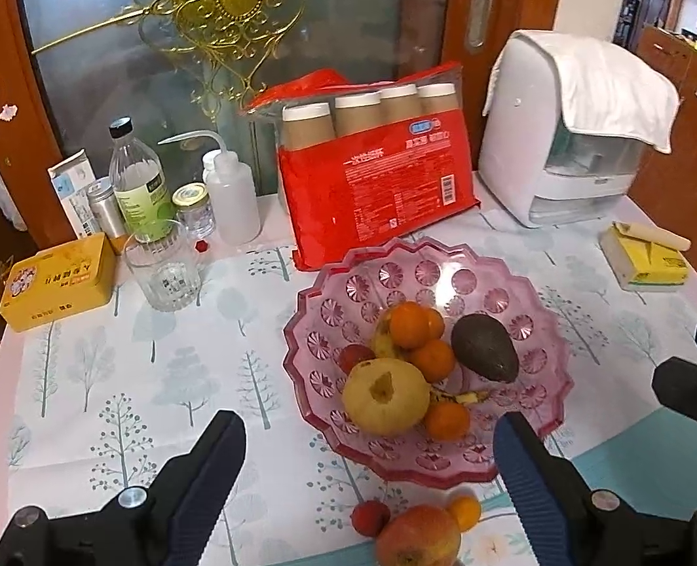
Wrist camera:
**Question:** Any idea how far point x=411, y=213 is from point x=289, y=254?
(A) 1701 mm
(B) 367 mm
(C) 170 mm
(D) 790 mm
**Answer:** (C)

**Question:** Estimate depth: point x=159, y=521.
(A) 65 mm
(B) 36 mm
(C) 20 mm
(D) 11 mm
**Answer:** (A)

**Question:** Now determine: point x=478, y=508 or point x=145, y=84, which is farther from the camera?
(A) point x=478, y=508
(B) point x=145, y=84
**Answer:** (B)

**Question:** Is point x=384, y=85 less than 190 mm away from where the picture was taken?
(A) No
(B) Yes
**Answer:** (A)

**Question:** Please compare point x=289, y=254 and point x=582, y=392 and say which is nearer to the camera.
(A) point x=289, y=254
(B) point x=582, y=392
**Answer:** (B)

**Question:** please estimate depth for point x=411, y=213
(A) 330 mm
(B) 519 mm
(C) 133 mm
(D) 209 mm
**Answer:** (B)

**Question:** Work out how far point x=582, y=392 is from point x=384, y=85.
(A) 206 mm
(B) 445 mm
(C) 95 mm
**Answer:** (B)

